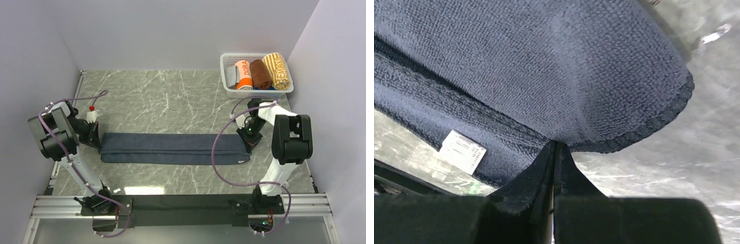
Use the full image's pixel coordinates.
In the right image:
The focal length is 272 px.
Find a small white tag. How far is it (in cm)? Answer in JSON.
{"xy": [463, 150], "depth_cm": 16.8}
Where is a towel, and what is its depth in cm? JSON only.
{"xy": [512, 40], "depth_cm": 10.2}
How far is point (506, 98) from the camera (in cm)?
12.8
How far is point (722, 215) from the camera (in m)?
0.172
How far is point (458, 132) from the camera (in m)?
0.163
